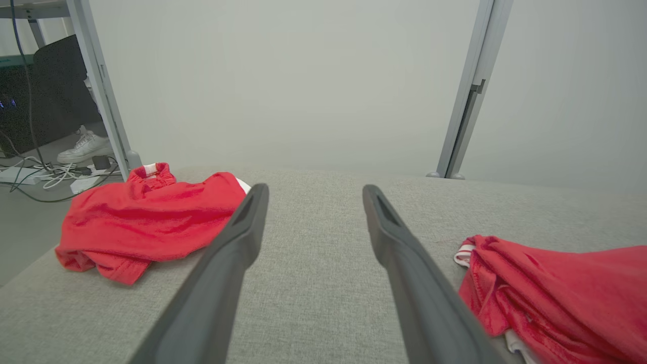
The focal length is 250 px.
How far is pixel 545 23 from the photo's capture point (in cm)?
52.4

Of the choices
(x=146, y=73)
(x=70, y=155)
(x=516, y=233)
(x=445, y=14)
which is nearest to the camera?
(x=516, y=233)

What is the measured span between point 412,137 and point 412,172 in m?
0.110

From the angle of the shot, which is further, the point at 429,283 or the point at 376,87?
the point at 376,87

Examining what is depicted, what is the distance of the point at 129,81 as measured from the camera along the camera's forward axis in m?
0.699

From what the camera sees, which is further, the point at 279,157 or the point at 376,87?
the point at 279,157

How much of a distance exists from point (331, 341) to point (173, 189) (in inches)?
9.18

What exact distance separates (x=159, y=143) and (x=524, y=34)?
3.418ft

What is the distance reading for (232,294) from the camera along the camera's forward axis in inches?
2.65

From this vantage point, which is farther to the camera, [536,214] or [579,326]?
[536,214]

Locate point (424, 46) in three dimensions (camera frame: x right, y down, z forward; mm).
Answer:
(243, -311, 577)

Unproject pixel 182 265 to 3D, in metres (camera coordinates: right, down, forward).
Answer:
(-0.139, 0.089, 0.242)

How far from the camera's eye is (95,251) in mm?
214

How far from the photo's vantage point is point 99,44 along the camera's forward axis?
25.89 inches

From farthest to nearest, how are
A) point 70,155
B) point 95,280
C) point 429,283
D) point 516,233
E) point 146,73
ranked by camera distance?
point 70,155
point 146,73
point 516,233
point 95,280
point 429,283

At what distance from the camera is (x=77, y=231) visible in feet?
0.747

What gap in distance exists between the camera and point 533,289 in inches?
6.67

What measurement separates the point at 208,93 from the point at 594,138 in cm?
106.4

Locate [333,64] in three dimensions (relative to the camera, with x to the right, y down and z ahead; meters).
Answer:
(0.028, -0.284, 0.619)

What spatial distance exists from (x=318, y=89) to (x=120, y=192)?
507 millimetres

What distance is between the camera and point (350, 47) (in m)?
0.597

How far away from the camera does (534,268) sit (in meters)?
0.176

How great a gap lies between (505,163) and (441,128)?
217 millimetres
